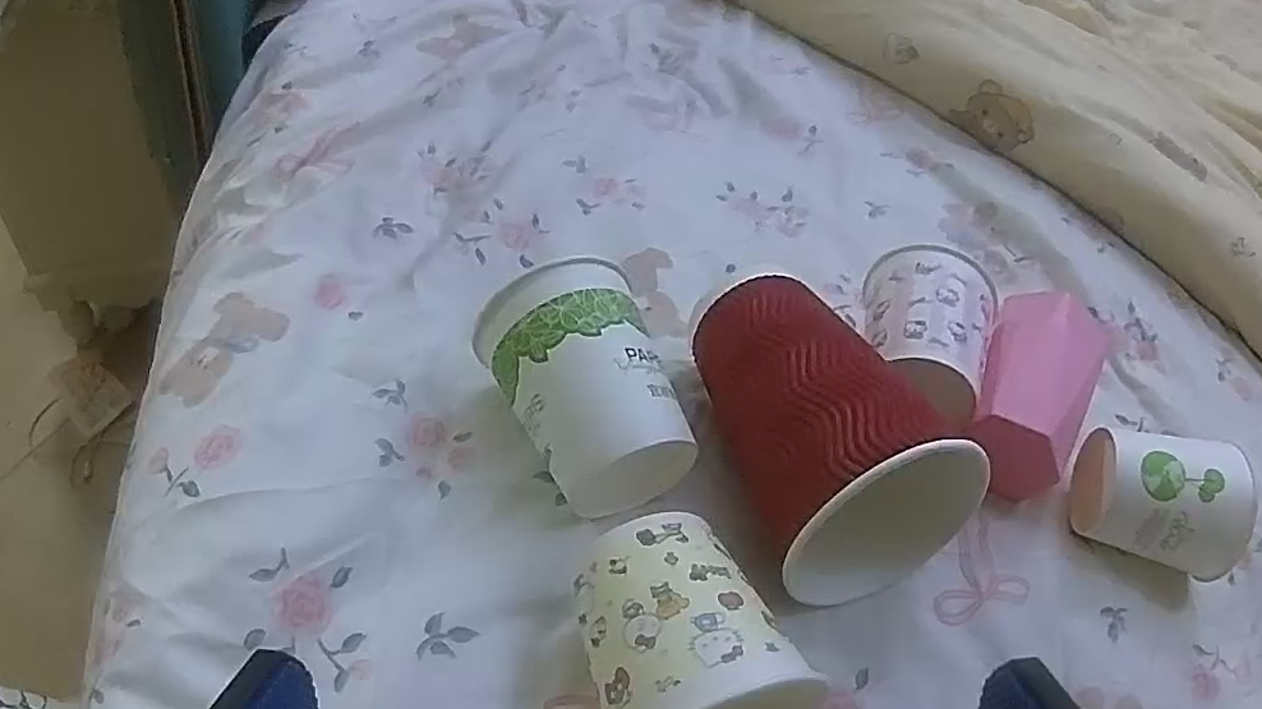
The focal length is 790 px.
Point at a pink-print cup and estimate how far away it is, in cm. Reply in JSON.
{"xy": [927, 299], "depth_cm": 32.8}
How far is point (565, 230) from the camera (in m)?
0.40
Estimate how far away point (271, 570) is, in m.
0.25
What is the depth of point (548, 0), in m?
0.58
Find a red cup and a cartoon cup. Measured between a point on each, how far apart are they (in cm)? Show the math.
Red cup: at (856, 478), depth ≈ 24.4 cm
Cartoon cup: at (700, 680), depth ≈ 20.4 cm
Gap across the image ≈ 7.4 cm
Depth gap = 24.4 − 20.4 = 4.0 cm
Total distance = √(gap across the image² + depth gap²) = √(7.4² + 4.0²) = 8.4 cm
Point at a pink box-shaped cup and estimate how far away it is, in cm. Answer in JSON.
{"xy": [1048, 351], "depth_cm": 33.5}
